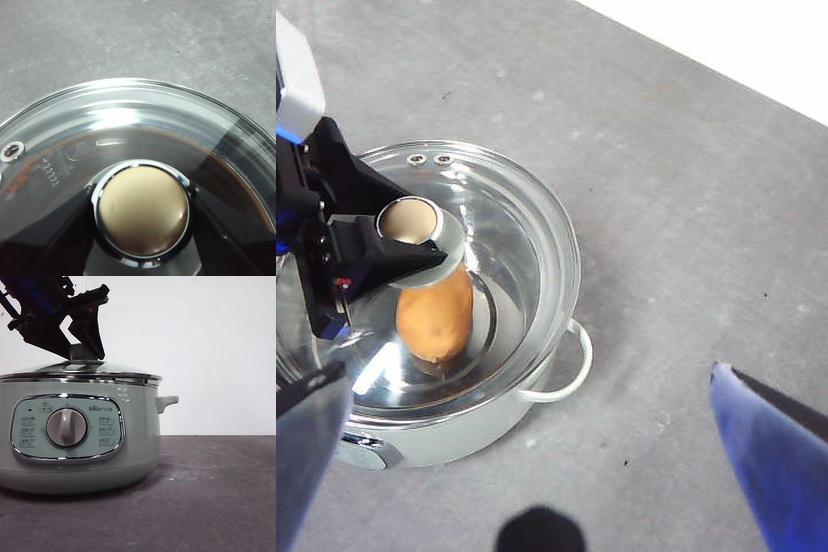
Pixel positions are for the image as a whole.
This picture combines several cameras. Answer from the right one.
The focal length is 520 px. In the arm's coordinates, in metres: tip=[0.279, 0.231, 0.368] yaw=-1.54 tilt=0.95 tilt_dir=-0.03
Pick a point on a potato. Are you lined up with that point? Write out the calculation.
Potato: at (433, 314)
Going straight down, the gripper lands at: (488, 538)
Error right in the picture ≈ -0.055 m
Error up in the picture ≈ 0.146 m
Picture right, in the arm's axes = (cos(yaw), sin(yaw)) = (cos(-1.54), sin(-1.54)) = (0.031, -1.000)
Picture up, in the arm's axes = (-sin(yaw), cos(yaw)) = (1.000, 0.031)
Move = error right * picture right + error up * picture up = -0.055 * (0.031, -1.000) + 0.146 * (1.000, 0.031) = (0.144, 0.060) m
New position = tip + move = (0.279, 0.231) + (0.144, 0.060) = (0.423, 0.291) m
Distance to move = sqrt(0.144^2 + 0.060^2) = 0.156 m
Lined up (within 0.02 m)? 0.156 >= 0.02, so no
